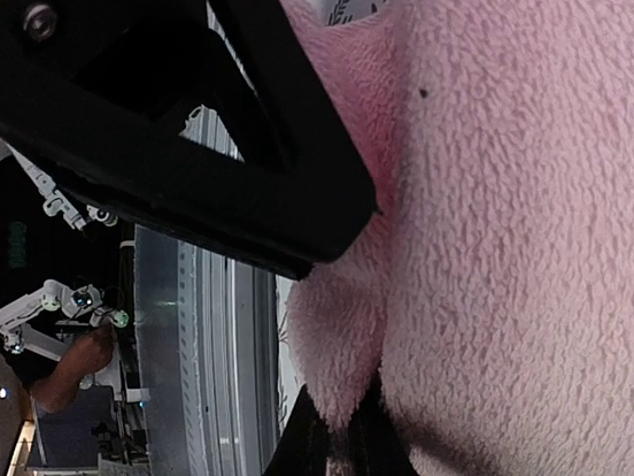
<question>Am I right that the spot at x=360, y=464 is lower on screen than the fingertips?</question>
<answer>Yes.</answer>
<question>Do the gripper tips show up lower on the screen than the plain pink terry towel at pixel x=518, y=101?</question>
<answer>Yes.</answer>
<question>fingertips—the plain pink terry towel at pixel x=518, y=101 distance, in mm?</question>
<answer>About 82 mm from the plain pink terry towel at pixel x=518, y=101.</answer>
